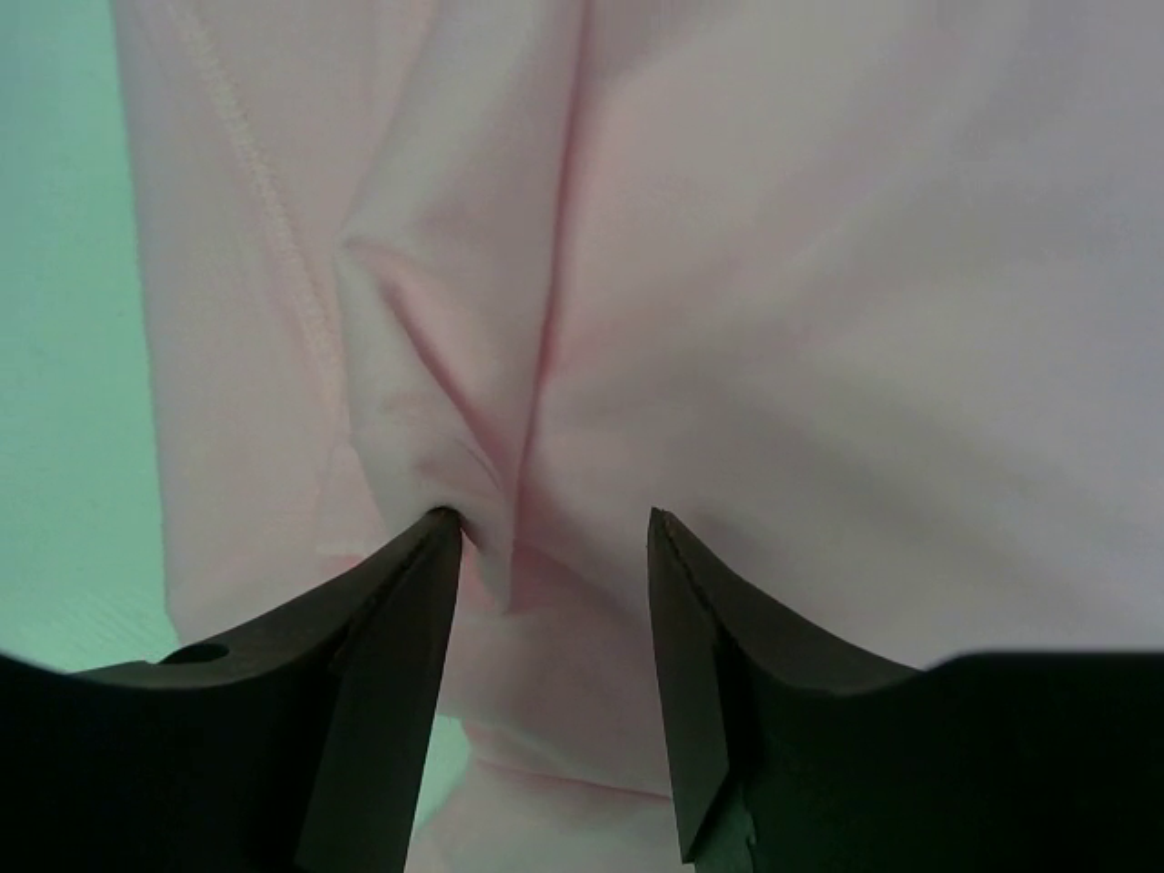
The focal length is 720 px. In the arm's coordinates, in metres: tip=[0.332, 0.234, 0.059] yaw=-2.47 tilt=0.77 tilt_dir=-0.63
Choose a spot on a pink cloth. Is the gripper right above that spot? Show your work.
Pink cloth: pixel (797, 273)
Where the gripper would land: (598, 487)
Error right in the image ≈ 0.049 m
Error up in the image ≈ 0.055 m
Image right, in the arm's axes = (cos(yaw), sin(yaw)) = (cos(-2.47), sin(-2.47)) = (-0.783, -0.622)
Image up, in the arm's axes = (-sin(yaw), cos(yaw)) = (0.622, -0.783)
Move = error right × image right + error up × image up = 0.049 × (-0.783, -0.622) + 0.055 × (0.622, -0.783) = (-0.004, -0.074) m
Goal = tip + move = (0.332, 0.234) + (-0.004, -0.074) = (0.328, 0.160) m
Length of the move = √((-0.004)² + (-0.074)²) = 0.074 m
Lined up (within 0.02 m)? 0.074 ≥ 0.02, so no
